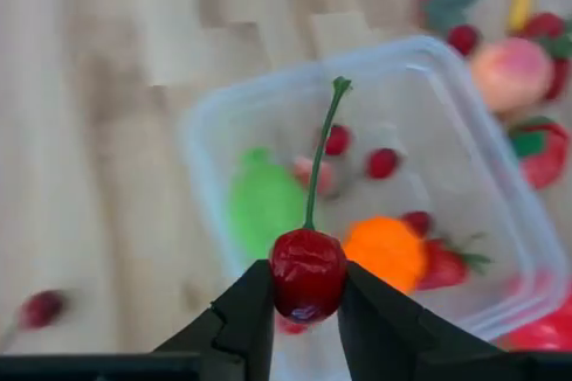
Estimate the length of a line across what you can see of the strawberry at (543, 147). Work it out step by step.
Real size ≈ 4.5 cm
Opposite edges: (532, 118), (556, 180)
Apparent size = sqrt((556 - 532)^2 + (180 - 118)^2) = 66 px
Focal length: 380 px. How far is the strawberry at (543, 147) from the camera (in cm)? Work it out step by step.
Distance = focal length * real size / apparent size = 380 * 4.5 / 66 = 25.9 cm
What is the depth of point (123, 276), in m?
0.24
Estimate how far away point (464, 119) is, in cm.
22.0
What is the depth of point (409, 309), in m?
0.07
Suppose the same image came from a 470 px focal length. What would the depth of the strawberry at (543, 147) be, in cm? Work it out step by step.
Distance = focal length * real size / apparent size = 470 * 4.5 / 66 = 32.0 cm
